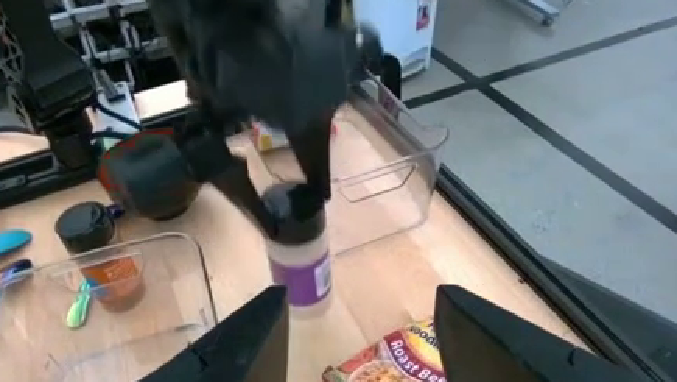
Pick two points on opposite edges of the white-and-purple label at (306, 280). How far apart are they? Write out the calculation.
Actual span ≈ 4.0 cm
Edges: (277, 284), (331, 277)
Span in pixels = √((331 − 277)² + (284 − 277)²) = 54 px
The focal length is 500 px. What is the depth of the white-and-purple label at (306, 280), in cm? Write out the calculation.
Depth = focal length × actual span ÷ span in pixels = 500 × 4.0 ÷ 54 = 37.0 cm
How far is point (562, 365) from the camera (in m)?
0.068
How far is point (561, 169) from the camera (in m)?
1.812
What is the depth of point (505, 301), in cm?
44.9
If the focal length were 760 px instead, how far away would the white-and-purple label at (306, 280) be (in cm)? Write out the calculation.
Depth = focal length × actual span ÷ span in pixels = 760 × 4.0 ÷ 54 = 56.3 cm
